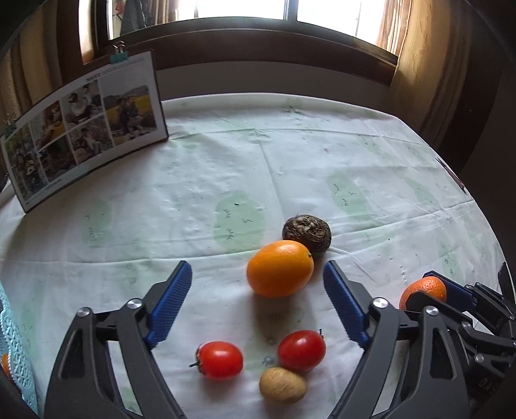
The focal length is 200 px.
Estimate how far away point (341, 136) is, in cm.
28.9
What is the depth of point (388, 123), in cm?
37.9
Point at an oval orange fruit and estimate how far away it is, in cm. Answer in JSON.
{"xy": [280, 269], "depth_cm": 11.3}
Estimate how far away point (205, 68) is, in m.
0.47
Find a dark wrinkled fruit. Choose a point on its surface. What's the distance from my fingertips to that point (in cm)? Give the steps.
Where the fingertips would meet: pixel (255, 263), depth ≈ 13.1 cm
Dark wrinkled fruit: pixel (305, 228), depth ≈ 14.4 cm
Ahead = object depth − fingertip depth = 14.4 − 13.1 = 1.3 cm
Right of the fingertips ≈ 3.7 cm
Down from the fingertips ≈ -2.2 cm
Straight-line distance = √(ahead² + right² + down²) = √(1.3² + 3.7² + (-2.2)²) = 4.5 cm
